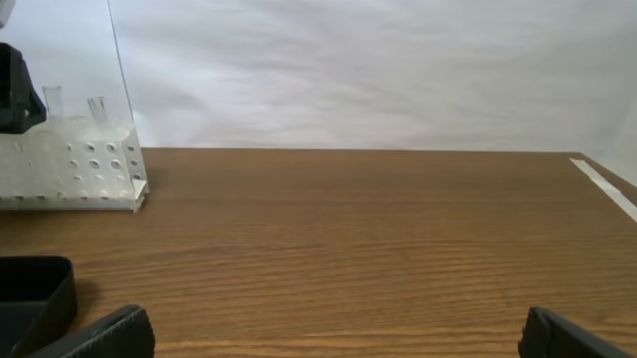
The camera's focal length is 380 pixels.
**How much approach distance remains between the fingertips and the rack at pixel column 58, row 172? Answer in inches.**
About 10.9 in.

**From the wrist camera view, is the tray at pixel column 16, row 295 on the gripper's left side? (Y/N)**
Y

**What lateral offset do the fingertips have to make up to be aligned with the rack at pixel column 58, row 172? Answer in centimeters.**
Close to 31.9 cm left.

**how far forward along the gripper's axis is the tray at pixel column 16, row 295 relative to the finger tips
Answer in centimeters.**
I'd say 13.5 cm.

